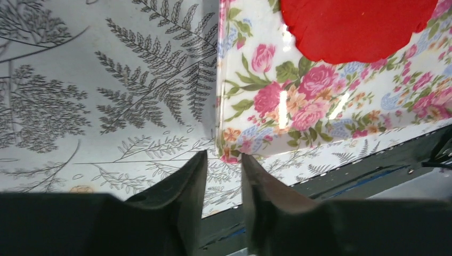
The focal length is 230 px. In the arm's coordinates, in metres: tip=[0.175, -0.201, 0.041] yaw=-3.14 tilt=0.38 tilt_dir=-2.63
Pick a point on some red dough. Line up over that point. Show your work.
Red dough: pixel (346, 30)
Going straight down, the gripper lands at: (209, 128)
Error right in the picture ≈ 0.094 m
Error up in the picture ≈ 0.066 m
Picture right, in the arm's axes = (cos(yaw), sin(yaw)) = (cos(-3.14), sin(-3.14)) = (-1.000, -0.002)
Picture up, in the arm's axes = (-sin(yaw), cos(yaw)) = (0.002, -1.000)
Move = error right × picture right + error up × picture up = 0.094 × (-1.000, -0.002) + 0.066 × (0.002, -1.000) = (-0.094, -0.066) m
Target = tip + move = (0.175, -0.201) + (-0.094, -0.066) = (0.081, -0.267) m
Distance to move = √((-0.094)² + (-0.066)²) = 0.115 m
Lined up before the move (within 0.02 m)? 0.115 ≥ 0.02, so no
